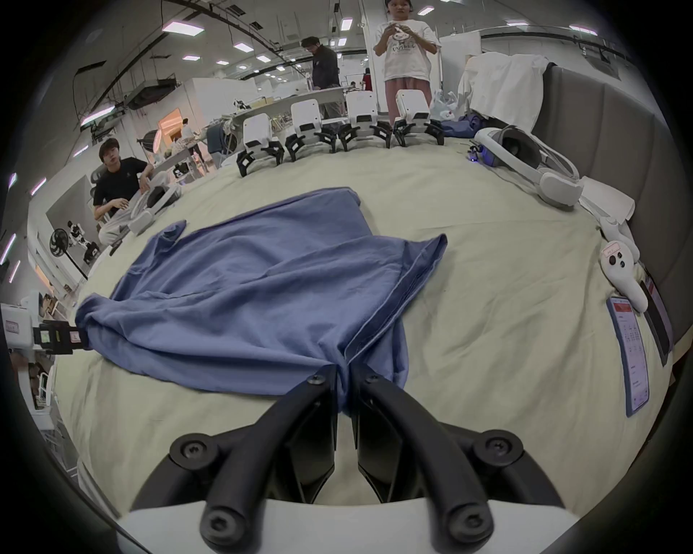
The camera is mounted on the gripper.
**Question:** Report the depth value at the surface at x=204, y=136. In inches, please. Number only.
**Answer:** 58.0

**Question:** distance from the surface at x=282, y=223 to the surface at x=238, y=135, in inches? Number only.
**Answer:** 93.3

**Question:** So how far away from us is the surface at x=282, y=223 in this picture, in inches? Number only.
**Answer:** 11.0

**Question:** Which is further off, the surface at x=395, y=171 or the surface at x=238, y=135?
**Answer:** surface at x=238, y=135

